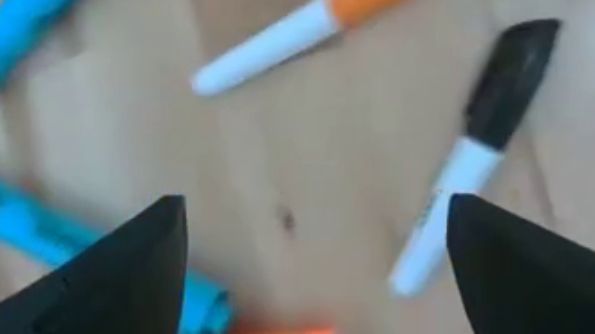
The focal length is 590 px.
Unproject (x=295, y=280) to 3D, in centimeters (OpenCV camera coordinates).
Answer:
(-0.1, 3.6, 19.3)

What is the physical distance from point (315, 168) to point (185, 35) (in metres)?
0.062

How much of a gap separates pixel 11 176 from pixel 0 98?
0.030 metres

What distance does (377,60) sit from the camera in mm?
177

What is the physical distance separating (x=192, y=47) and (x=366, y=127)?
63 mm

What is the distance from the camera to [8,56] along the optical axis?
0.654 ft

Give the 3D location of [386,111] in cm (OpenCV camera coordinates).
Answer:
(2.6, -1.7, 17.8)

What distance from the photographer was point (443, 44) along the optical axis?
0.171m

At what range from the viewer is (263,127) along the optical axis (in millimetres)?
189

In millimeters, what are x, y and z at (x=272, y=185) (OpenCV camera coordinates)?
(-9, 6, 191)

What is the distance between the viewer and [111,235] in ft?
0.287

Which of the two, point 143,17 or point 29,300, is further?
point 143,17

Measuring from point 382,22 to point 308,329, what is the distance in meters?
0.100

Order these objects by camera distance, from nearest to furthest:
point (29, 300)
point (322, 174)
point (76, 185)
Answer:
point (29, 300), point (322, 174), point (76, 185)

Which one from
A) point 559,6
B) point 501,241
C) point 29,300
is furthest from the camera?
point 559,6

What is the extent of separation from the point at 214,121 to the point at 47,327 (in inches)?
5.35

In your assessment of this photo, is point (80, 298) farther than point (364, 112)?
No

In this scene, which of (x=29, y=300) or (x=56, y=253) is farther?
(x=56, y=253)

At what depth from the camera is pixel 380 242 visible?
7.27 inches

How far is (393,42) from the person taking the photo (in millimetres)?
175

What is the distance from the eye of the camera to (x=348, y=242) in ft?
0.614

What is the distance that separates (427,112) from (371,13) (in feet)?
0.110

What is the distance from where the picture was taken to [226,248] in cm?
19.8
